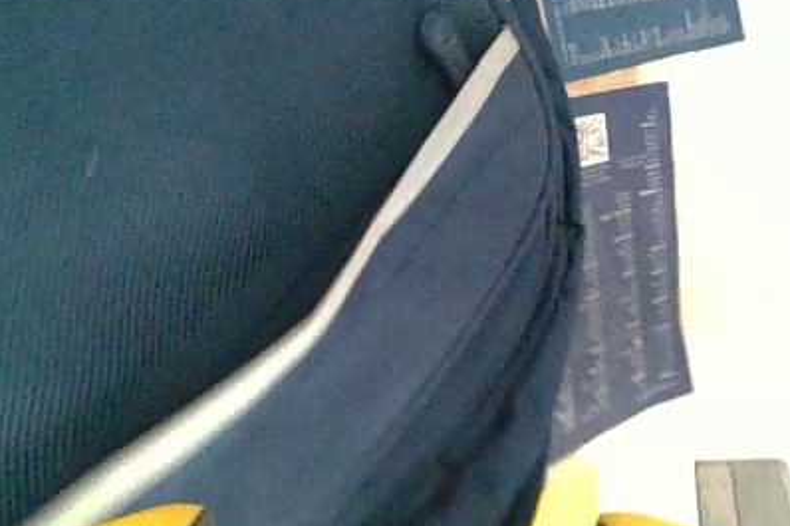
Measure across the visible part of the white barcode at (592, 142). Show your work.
Real size ~ 2.4 cm
Edges: (590, 116), (594, 164)
Size in pixels = sqrt((594 - 590)**2 + (164 - 116)**2) = 48 px
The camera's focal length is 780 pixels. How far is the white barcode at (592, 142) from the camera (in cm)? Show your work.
Distance from the camera = focal length * real size / size in pixels = 780 * 2.4 / 48 = 39.0 cm
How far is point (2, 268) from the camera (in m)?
0.180
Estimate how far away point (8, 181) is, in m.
0.178
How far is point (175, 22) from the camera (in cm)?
20.1
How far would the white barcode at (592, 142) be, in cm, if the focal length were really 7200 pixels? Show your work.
Distance from the camera = focal length * real size / size in pixels = 7200 * 2.4 / 48 = 360.0 cm
